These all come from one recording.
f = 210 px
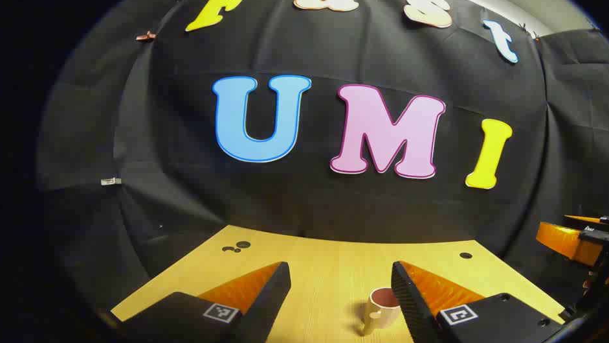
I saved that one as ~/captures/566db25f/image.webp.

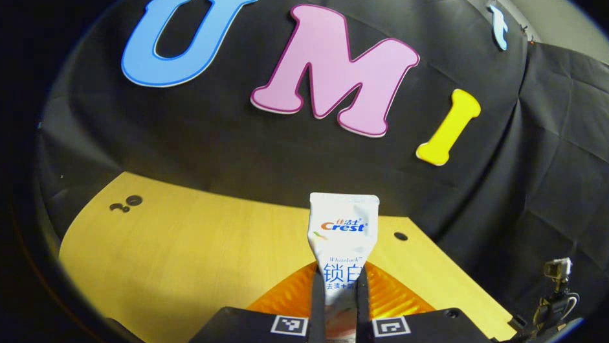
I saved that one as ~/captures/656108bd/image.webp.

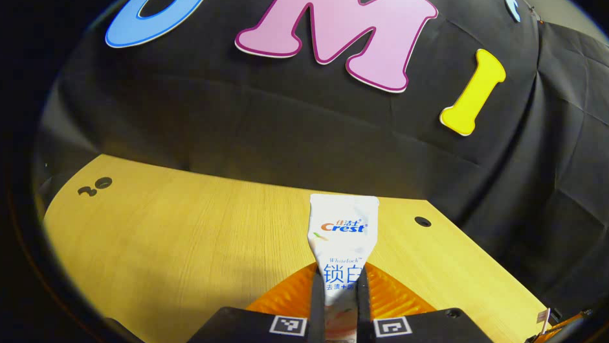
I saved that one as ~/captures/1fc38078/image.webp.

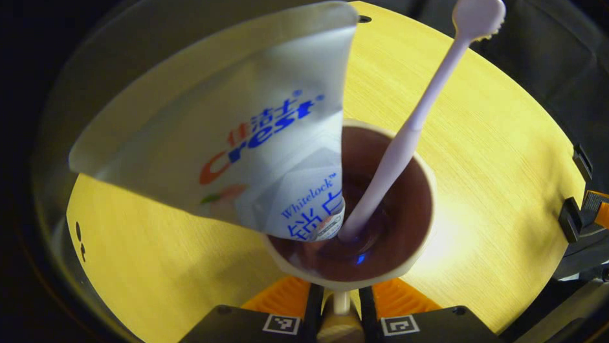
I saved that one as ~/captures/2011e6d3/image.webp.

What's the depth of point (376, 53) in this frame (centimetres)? 26.5 cm.
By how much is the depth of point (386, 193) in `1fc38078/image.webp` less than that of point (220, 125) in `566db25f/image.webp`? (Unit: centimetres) 8.5 cm.
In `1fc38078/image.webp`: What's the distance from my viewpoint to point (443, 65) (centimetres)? 33.7 cm.
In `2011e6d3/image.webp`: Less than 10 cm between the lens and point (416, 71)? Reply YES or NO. NO.
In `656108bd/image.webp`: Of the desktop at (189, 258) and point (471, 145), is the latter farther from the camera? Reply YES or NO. YES.
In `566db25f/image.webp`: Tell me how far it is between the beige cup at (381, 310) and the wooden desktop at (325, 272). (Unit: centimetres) 28.0 cm.
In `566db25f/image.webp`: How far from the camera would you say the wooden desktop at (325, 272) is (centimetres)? 54.7 cm.
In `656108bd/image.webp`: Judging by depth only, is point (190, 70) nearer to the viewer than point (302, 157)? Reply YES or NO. YES.
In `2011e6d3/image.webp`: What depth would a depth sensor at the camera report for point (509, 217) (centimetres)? 15.0 cm.
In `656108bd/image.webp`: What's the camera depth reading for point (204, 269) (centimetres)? 34.1 cm.
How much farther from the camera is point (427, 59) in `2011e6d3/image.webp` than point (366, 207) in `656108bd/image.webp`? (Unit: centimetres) 11.6 cm.
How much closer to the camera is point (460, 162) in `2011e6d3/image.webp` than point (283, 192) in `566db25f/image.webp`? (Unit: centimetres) 49.8 cm.
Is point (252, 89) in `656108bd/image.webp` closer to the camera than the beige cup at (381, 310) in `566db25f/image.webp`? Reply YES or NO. NO.
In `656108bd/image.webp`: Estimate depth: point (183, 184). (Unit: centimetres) 55.1 cm.
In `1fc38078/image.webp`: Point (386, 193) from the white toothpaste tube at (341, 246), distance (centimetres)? 47.3 cm.
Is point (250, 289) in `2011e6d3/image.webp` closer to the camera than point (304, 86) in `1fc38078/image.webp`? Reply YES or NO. YES.
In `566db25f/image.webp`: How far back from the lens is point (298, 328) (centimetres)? 32.3 cm.
